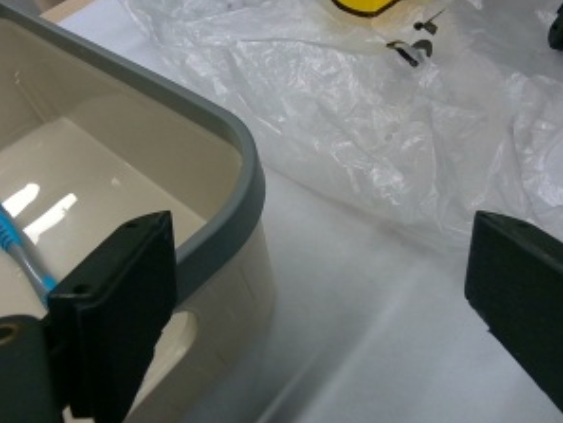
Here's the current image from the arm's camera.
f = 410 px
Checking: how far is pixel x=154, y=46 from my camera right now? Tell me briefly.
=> 32.4 centimeters or so.
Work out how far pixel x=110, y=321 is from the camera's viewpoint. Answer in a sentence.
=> Pixel x=110, y=321 sits about 6.6 centimeters away.
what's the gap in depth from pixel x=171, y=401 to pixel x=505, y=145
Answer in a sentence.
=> Pixel x=505, y=145 is 7.4 centimeters farther back.
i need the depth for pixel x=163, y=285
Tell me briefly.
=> About 8.8 centimeters.
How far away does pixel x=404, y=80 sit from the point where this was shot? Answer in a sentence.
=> The camera is 27.5 centimeters from pixel x=404, y=80.
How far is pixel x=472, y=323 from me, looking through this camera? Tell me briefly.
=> 17.3 centimeters from the camera.
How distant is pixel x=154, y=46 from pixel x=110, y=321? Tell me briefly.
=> About 30.6 centimeters, straight-line.
